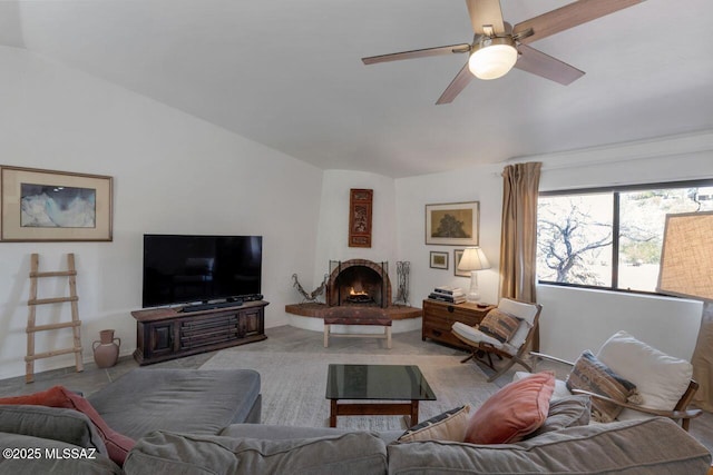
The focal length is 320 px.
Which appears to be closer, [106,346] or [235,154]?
[106,346]

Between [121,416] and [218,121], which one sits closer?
[121,416]

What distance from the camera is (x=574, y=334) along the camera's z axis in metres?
3.71

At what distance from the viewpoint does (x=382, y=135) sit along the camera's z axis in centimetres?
391

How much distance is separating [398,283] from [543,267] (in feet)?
7.29

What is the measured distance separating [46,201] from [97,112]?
3.58 ft

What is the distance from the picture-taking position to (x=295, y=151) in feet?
15.9

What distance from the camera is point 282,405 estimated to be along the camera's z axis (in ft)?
8.83

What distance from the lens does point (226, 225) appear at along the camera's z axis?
14.8ft

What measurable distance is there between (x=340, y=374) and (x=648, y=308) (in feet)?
10.3

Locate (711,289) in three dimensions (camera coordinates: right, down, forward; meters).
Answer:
(1.13, 0.17, 1.03)

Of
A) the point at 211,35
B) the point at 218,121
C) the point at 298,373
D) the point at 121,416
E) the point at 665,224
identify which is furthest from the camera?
the point at 218,121

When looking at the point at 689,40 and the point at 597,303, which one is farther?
the point at 597,303

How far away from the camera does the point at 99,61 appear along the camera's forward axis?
3191mm

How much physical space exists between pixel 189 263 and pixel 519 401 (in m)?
3.82

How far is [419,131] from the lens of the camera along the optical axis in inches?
146

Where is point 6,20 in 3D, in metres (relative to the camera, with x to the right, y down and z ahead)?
(-2.99, -1.85, 2.75)

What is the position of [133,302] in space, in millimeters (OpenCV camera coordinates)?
(-2648, 766, 3814)

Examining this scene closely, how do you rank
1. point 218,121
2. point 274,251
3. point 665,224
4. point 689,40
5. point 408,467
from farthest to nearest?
point 274,251
point 218,121
point 689,40
point 665,224
point 408,467

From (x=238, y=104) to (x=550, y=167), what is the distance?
374cm

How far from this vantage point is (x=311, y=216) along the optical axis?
5.41 metres

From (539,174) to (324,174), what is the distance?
320 centimetres

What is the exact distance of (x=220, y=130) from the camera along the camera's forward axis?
14.4 feet
